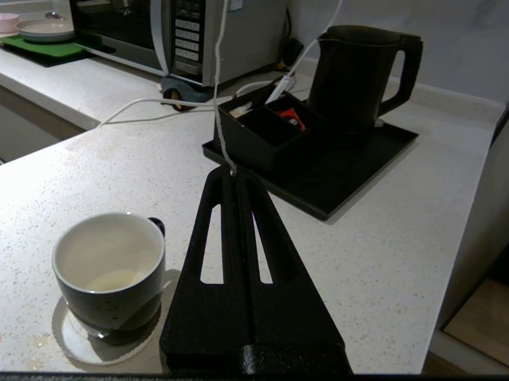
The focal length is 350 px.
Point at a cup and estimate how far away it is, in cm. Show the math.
Position in the image: (109, 250)
Edges: (108, 213), (108, 337)
Size in pixels = 337 − 213 = 124 px
True size ≈ 10.7 cm
Distance from the camera = focal length × true size / size in pixels = 350 × 10.7 / 124 = 30.2 cm
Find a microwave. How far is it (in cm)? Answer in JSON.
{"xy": [156, 35], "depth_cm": 74.0}
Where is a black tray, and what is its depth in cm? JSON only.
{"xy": [342, 167], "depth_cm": 56.7}
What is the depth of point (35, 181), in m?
0.508
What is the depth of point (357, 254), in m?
0.422
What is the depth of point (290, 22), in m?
0.908
